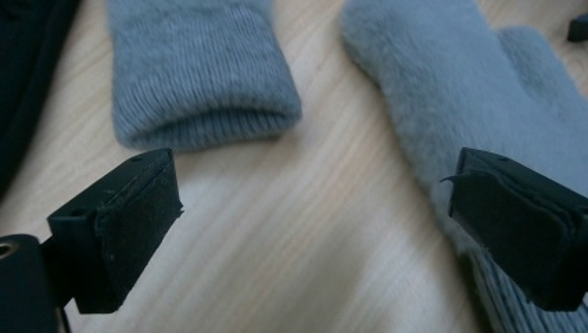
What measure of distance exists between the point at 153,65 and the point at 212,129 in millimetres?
39

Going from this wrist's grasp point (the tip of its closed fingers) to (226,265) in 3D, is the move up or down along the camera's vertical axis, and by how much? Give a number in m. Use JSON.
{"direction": "down", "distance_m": 0.036}

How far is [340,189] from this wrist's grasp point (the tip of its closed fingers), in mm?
36

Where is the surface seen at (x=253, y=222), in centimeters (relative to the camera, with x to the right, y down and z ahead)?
(-1.8, 2.6, 13.7)

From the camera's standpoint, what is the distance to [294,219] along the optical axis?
139 mm

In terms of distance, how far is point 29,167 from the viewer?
14.2 centimetres

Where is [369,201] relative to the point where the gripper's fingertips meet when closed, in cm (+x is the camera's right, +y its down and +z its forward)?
(2.6, 1.1, 3.2)

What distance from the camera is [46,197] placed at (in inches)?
5.37

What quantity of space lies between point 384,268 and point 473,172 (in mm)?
67

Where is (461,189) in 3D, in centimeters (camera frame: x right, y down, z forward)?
(4.9, 0.7, 8.7)

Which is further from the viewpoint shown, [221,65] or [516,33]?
[516,33]

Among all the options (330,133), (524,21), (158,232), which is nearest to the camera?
(158,232)

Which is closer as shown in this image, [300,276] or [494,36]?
[300,276]

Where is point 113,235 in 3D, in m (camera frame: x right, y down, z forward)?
(-0.037, 0.014, 0.061)

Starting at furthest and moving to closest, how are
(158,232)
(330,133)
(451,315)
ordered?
1. (330,133)
2. (451,315)
3. (158,232)

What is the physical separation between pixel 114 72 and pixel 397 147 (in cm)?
14.9

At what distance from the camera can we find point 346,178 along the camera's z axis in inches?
5.86

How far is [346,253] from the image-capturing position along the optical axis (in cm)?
13.4

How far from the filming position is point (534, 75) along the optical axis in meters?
0.161

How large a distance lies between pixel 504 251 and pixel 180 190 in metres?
0.125

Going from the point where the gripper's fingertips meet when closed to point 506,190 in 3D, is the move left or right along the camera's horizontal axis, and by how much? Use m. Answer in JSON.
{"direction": "right", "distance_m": 0.040}

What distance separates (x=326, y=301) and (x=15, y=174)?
0.507ft

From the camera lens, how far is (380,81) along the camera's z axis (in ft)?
0.541

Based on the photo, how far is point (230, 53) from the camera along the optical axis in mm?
140

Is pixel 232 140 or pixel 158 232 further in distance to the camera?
pixel 232 140

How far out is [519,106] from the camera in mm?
148
